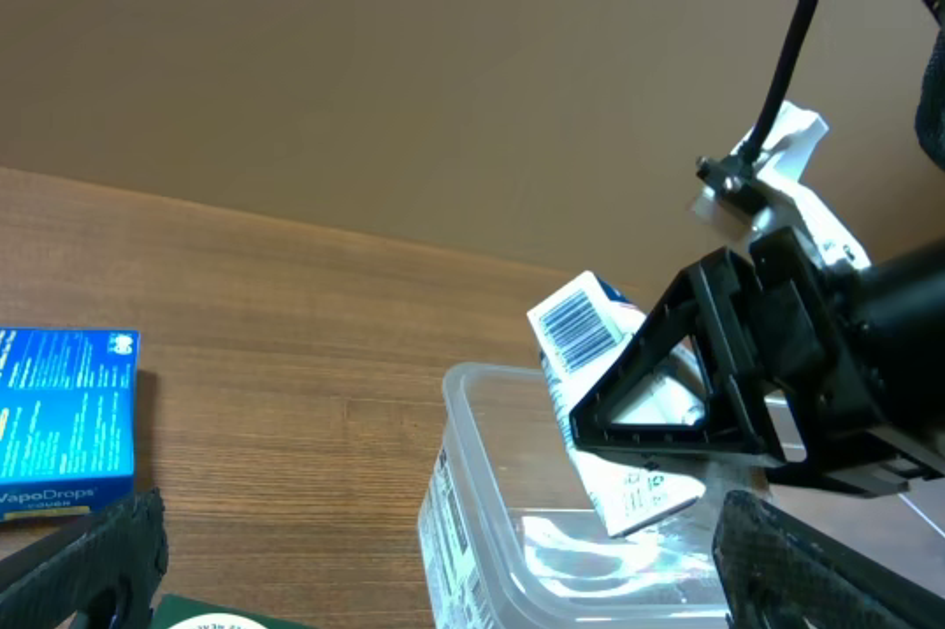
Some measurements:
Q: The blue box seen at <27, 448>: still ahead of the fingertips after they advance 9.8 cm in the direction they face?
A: yes
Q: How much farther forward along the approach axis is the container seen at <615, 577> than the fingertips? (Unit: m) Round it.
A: 0.15
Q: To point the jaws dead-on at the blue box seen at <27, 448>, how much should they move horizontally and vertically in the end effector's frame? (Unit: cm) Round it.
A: 18 to the left, 9 down
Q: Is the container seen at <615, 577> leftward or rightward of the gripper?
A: right
